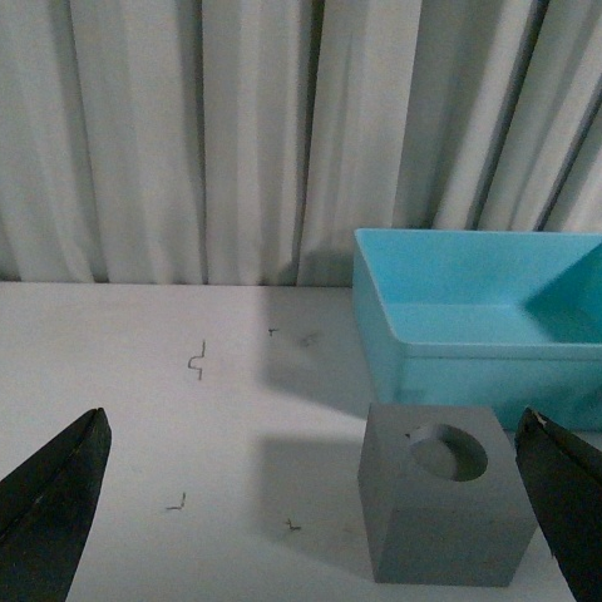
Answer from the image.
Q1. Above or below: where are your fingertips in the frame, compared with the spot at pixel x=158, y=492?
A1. above

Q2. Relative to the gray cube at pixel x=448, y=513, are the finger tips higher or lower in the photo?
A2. higher

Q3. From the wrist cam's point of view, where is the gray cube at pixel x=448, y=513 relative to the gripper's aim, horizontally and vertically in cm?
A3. 10.3 right / 17.9 down

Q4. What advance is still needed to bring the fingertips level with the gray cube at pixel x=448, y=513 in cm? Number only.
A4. 11.4

